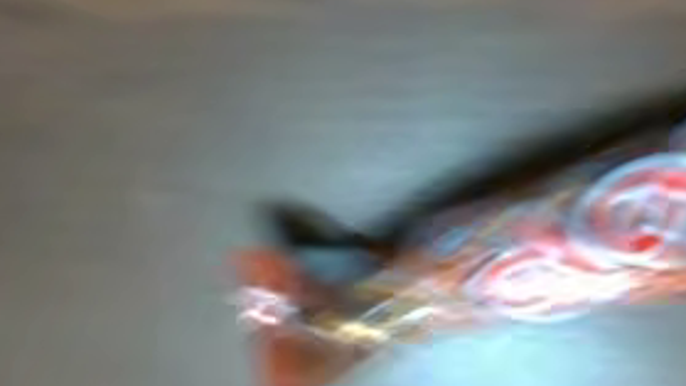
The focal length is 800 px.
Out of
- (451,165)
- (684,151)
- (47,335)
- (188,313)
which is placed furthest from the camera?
(47,335)

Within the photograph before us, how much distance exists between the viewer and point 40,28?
9.18 inches

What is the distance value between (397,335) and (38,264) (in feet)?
0.412

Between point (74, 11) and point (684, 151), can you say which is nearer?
point (684, 151)

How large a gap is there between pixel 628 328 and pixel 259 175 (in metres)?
0.113

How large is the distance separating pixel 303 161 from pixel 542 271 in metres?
0.074

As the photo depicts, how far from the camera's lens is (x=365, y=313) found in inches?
8.26

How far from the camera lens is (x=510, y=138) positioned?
20.5 centimetres

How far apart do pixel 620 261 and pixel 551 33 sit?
58mm

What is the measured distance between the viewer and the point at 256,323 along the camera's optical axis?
0.228 metres

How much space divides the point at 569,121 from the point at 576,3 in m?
0.029

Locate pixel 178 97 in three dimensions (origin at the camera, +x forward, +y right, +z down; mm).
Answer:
(229, -44, -26)

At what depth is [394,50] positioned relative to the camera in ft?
0.676

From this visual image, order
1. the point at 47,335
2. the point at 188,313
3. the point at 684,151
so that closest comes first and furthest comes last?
1. the point at 684,151
2. the point at 188,313
3. the point at 47,335

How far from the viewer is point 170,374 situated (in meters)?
0.269

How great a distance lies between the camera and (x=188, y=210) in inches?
9.53

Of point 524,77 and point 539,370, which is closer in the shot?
point 524,77

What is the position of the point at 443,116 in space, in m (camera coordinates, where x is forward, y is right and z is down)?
(0.208, 0.027, -0.019)

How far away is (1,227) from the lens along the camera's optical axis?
0.264m

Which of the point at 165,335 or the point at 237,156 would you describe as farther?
the point at 165,335

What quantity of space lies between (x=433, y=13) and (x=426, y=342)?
96mm

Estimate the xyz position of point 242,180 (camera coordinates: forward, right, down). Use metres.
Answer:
(0.233, -0.028, -0.003)

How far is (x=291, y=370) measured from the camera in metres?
0.228
